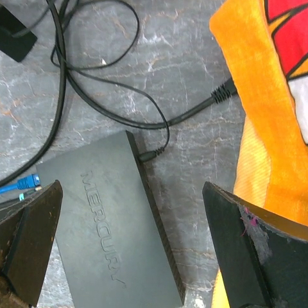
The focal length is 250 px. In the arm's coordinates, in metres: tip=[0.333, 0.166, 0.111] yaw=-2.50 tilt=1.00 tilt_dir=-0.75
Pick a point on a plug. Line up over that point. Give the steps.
Plug: pixel (28, 183)
Going straight down, the gripper lands at: (159, 186)
Gap right in the image ~ -0.133 m
Gap up in the image ~ 0.004 m
Image right, in the arm's axes = (cos(yaw), sin(yaw)) = (cos(-2.50), sin(-2.50)) = (-0.801, -0.598)
Image up, in the arm's axes = (-sin(yaw), cos(yaw)) = (0.598, -0.801)
Move = gap right * image right + gap up * image up = -0.133 * (-0.801, -0.598) + 0.004 * (0.598, -0.801) = (0.109, 0.076) m
Goal = tip + move = (0.333, 0.166) + (0.109, 0.076) = (0.442, 0.242) m
Distance to move = sqrt(0.109**2 + 0.076**2) = 0.133 m
Lined up already (within 0.02 m)? 0.133 >= 0.02, so no
